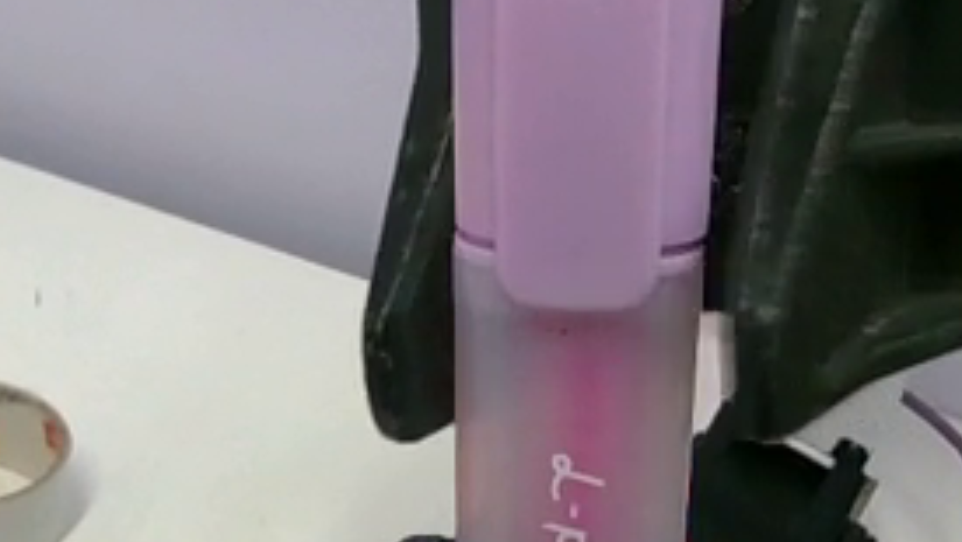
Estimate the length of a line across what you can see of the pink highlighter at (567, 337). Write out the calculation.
True size ≈ 2.2 cm
Endpoints: (460, 337), (694, 337)
Size in pixels = 694 − 460 = 234 px
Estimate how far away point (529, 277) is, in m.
0.12
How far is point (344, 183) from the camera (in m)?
0.85
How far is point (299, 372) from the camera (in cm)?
75.0
